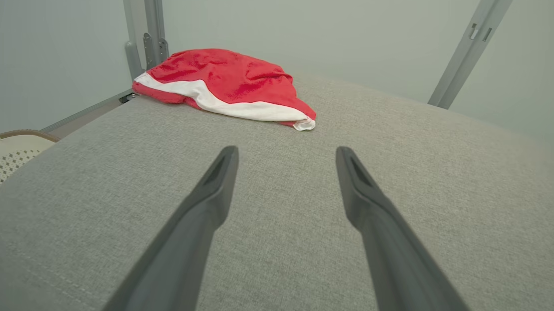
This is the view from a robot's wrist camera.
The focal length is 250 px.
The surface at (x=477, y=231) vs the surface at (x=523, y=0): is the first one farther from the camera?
no

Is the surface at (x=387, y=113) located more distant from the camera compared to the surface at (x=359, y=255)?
yes

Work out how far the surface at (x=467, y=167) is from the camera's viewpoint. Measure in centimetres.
Maybe 28.7 centimeters.

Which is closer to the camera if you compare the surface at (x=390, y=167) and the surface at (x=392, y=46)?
I'd say the surface at (x=390, y=167).

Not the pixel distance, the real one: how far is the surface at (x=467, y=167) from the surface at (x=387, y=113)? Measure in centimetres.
approx 12.9 centimeters

